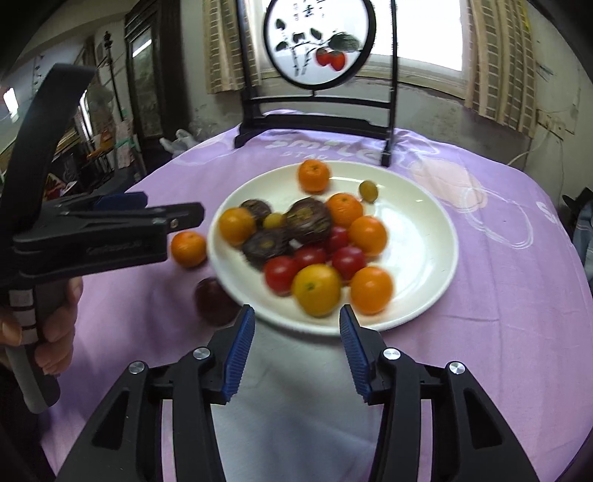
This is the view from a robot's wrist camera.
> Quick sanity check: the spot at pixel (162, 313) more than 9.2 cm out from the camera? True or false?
True
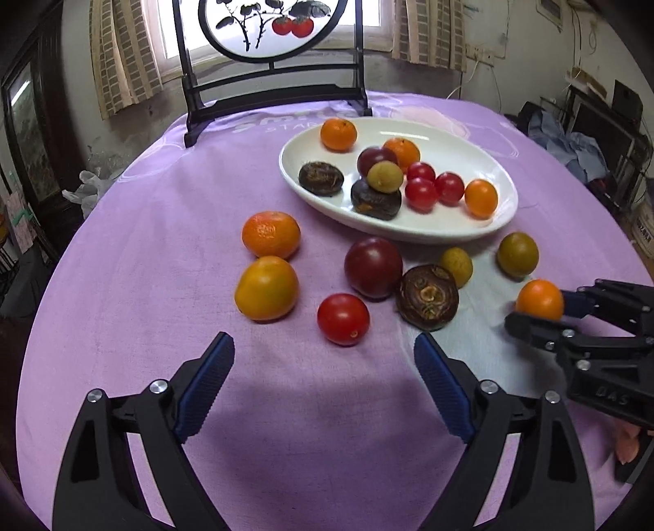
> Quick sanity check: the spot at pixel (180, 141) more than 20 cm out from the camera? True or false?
True
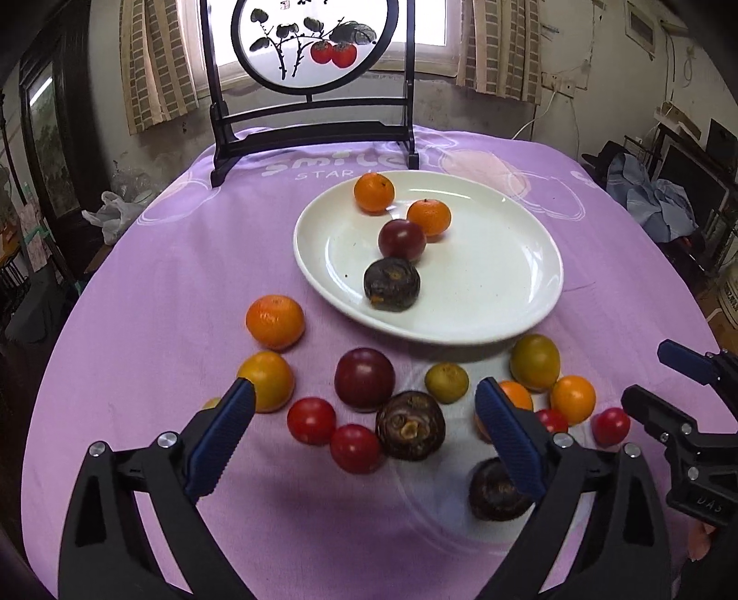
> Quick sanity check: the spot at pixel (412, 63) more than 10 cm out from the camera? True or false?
True
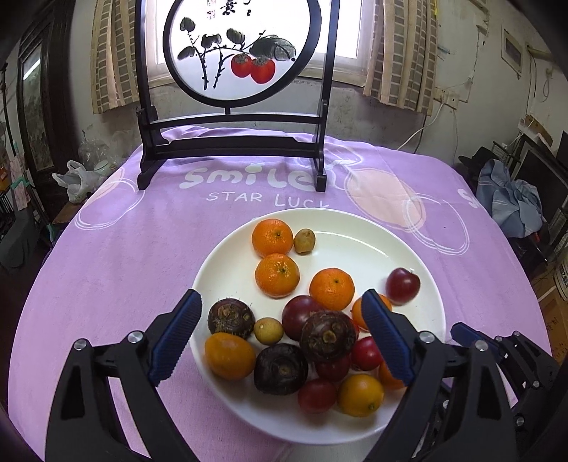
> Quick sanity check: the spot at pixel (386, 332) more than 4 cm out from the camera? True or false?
True
